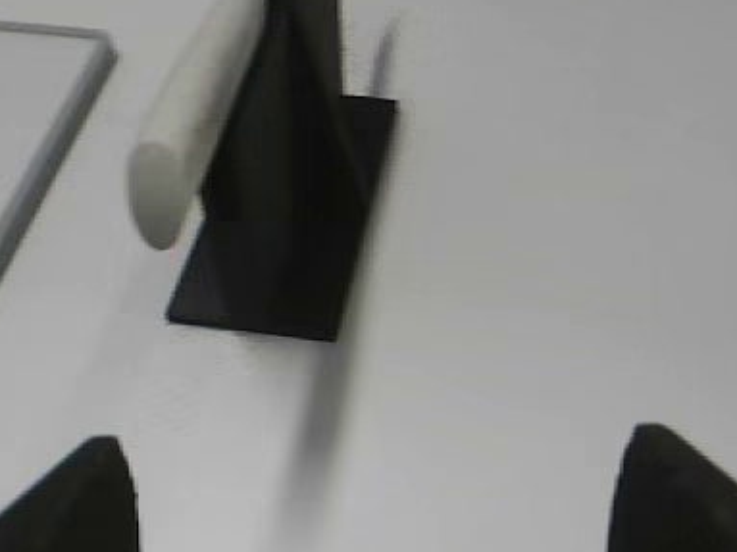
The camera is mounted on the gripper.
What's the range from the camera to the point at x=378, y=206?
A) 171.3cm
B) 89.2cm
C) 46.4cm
C
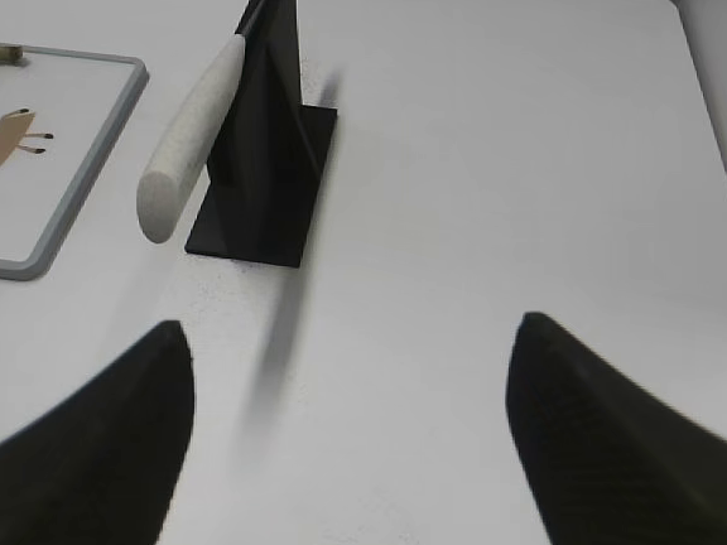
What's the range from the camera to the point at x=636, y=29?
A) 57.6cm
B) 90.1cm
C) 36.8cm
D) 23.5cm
A
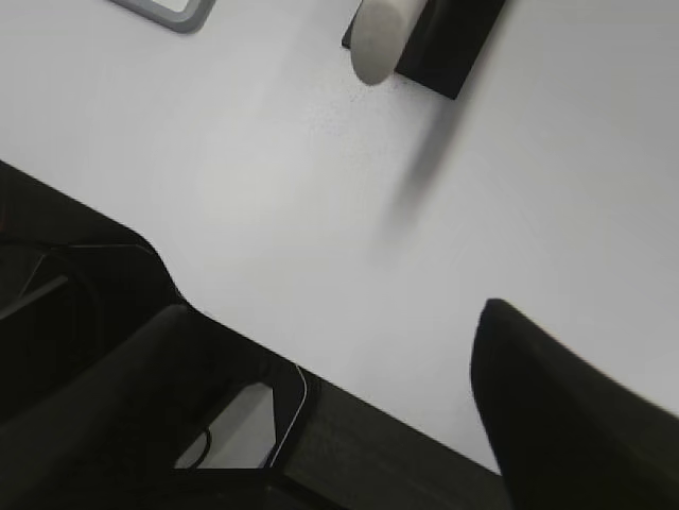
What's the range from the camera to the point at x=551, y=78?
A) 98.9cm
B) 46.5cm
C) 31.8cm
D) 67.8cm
C
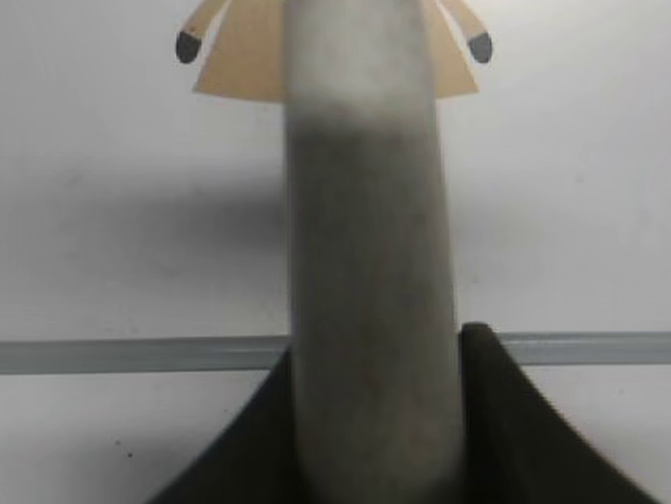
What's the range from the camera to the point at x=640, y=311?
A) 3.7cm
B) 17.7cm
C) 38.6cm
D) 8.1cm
B
